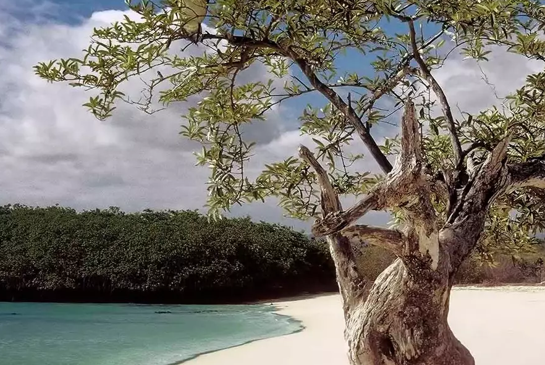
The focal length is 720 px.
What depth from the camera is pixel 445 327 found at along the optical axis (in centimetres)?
713

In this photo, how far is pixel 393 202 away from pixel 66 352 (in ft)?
62.7

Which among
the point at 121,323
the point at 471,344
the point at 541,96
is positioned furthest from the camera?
the point at 121,323

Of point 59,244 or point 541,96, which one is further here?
point 59,244

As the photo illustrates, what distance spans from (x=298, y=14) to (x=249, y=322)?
2729cm

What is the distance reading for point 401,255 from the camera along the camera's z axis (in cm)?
672

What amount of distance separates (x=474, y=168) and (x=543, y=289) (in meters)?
31.8

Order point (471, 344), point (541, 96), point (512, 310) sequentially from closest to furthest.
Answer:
point (541, 96)
point (471, 344)
point (512, 310)

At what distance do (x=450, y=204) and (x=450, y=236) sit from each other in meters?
0.59

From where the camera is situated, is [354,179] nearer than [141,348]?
Yes

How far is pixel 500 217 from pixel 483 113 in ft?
4.46

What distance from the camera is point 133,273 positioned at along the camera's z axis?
49.1 meters

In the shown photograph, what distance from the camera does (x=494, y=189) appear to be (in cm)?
735

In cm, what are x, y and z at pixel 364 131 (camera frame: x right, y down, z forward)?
(102, -57, 799)

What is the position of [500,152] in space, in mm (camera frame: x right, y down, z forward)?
(2265, -296, 7207)

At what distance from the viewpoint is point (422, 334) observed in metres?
6.87

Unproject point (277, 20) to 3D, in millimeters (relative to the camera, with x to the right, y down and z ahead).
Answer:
(52, -1614, 7177)

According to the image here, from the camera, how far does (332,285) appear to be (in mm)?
56021

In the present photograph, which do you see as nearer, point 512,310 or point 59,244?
point 512,310

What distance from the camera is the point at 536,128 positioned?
9.01 meters

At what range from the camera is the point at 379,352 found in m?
6.90

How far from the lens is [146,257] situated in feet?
161

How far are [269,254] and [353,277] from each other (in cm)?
4383
